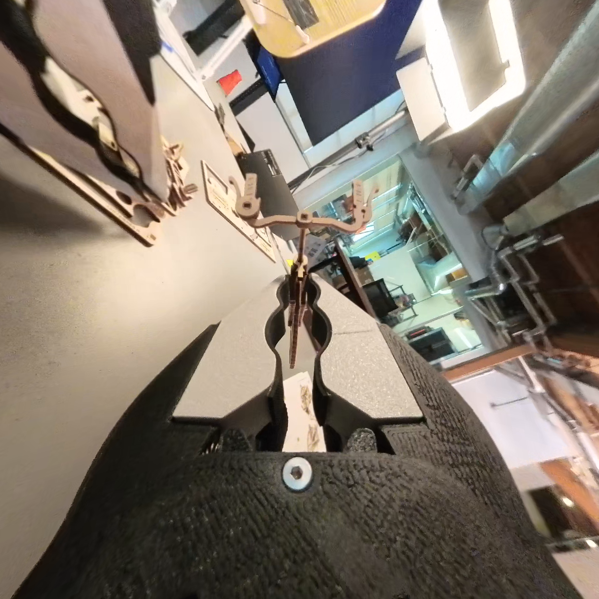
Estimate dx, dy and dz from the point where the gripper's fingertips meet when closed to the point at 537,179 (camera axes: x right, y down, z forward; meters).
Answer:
(3.102, -1.553, 3.128)

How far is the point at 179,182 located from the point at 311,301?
17.2 cm

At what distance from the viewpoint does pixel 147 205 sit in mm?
196

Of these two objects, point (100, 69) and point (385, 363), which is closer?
point (385, 363)

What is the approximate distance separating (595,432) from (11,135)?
6831 millimetres

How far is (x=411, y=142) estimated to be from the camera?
472.9 cm

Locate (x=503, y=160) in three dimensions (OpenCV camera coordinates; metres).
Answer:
(2.356, -1.602, 2.904)

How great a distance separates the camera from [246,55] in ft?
8.041

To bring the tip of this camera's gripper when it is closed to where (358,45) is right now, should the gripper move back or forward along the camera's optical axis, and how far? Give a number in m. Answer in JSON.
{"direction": "forward", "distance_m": 1.392}

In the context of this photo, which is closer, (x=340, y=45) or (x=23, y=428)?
(x=23, y=428)

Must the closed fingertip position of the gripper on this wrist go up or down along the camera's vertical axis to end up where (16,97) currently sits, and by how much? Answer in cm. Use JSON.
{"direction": "up", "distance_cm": 6.7}

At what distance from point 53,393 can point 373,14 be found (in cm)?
65.0

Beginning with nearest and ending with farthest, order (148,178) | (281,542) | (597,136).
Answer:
(281,542) → (148,178) → (597,136)

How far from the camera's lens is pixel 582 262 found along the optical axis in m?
3.078

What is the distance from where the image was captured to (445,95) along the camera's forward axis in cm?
64.0

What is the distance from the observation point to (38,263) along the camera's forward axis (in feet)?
0.379

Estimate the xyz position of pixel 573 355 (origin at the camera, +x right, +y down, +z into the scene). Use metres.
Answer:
(4.064, 0.829, 3.722)

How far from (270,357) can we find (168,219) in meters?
0.193

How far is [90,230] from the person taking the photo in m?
0.147

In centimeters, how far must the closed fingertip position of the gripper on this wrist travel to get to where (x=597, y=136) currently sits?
415.9

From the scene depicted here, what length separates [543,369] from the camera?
4.030 meters

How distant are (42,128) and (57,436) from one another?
0.130 m

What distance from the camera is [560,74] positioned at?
6.284ft

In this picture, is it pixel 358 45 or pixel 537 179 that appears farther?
pixel 537 179

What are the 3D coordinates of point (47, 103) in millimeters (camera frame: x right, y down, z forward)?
(-107, -84, 107)

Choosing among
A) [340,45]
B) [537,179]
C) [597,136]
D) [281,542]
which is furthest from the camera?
[537,179]
